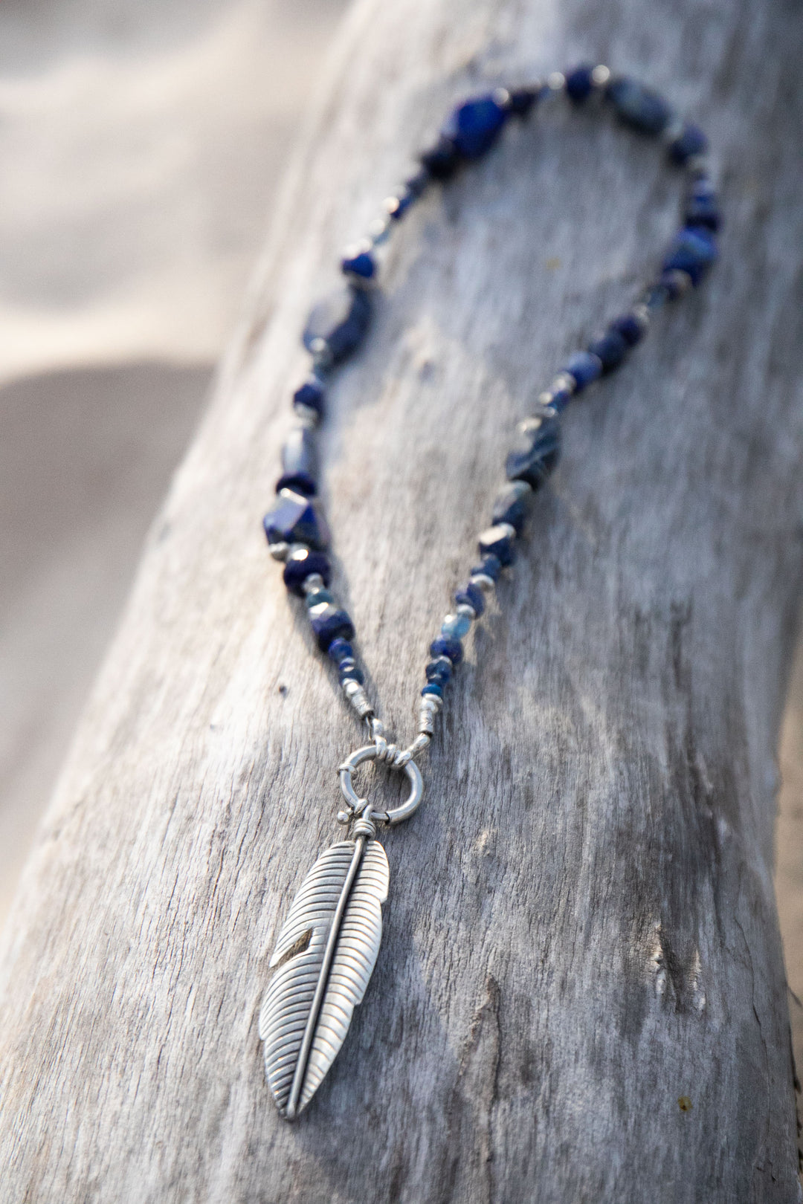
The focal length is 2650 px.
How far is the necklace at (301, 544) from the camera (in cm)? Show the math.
Endpoints: (705, 138), (267, 1074)
Actual span ≈ 25.2 cm
Span in pixels = √((705 - 267)² + (1074 - 138)²) = 1033 px
Depth = focal length · actual span / span in pixels = 2650 · 25.2 / 1033 = 64.6 cm
